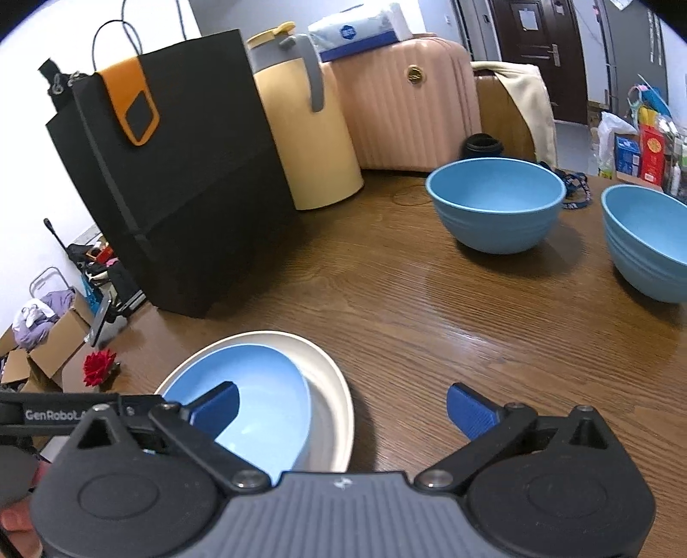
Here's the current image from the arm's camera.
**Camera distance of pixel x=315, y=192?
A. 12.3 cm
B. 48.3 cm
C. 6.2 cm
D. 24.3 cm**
B. 48.3 cm

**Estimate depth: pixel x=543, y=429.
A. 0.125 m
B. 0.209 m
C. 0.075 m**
C. 0.075 m

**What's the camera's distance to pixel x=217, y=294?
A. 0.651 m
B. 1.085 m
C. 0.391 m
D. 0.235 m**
C. 0.391 m

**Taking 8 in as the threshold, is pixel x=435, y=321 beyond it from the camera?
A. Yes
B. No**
A. Yes

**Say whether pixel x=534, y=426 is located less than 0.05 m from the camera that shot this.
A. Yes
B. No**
B. No

